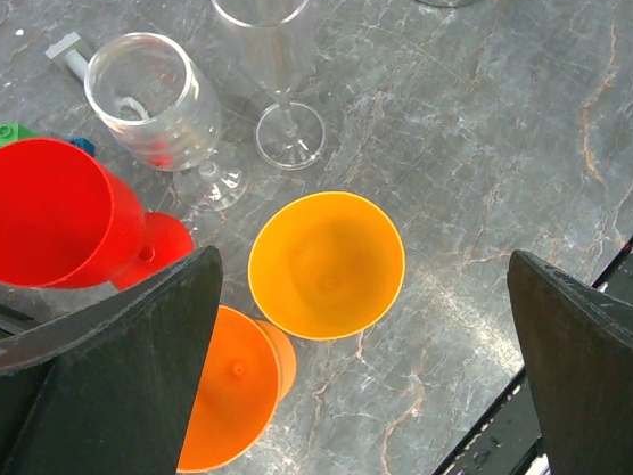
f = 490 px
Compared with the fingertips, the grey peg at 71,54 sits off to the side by two hundred sixty-six millimetres to the left.
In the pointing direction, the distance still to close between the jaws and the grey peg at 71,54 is three hundred three millimetres.
